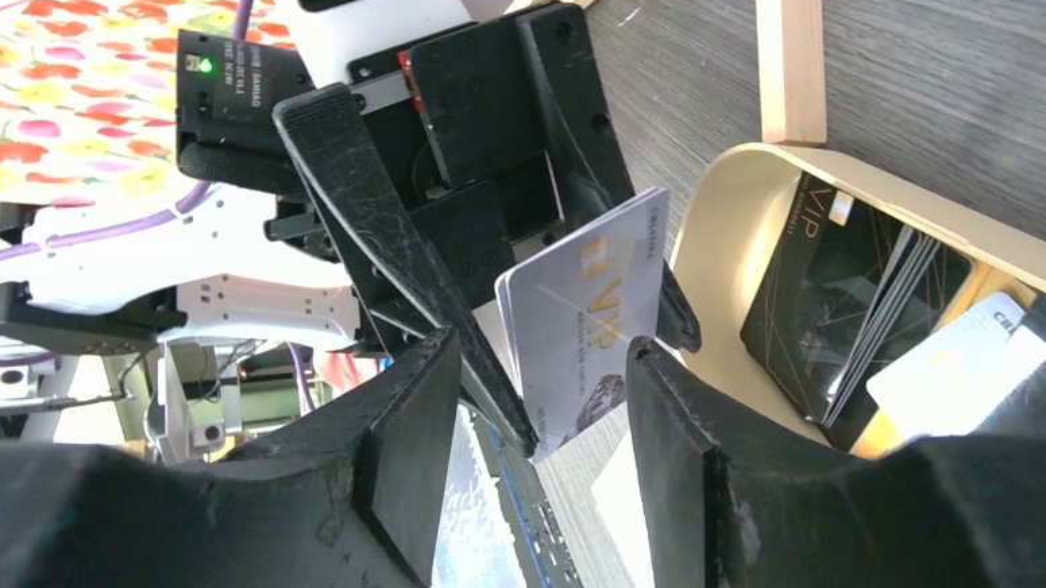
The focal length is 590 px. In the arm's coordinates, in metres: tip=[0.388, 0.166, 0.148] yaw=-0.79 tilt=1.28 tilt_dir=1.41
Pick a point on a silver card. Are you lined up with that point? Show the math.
Silver card: at (582, 325)
Spot straight below the gripper: (541, 342)
Gap right in the picture ~ -0.005 m (measured in the arm's xy plane; from this camera angle, the point appears right of the landing spot)
Gap up in the picture ~ 0.004 m
Picture right, in the arm's axes = (cos(yaw), sin(yaw)) = (cos(-0.79), sin(-0.79)) = (0.704, -0.710)
Picture up, in the arm's axes = (-sin(yaw), cos(yaw)) = (0.710, 0.704)
Move = gap right * picture right + gap up * picture up = -0.005 * (0.704, -0.710) + 0.004 * (0.710, 0.704) = (-0.001, 0.006) m
Target = tip + move = (0.388, 0.166) + (-0.001, 0.006) = (0.387, 0.172) m
Distance to move = sqrt((-0.001)**2 + 0.006**2) = 0.006 m
Lined up (within 0.02 m)? 0.006 < 0.02, so yes
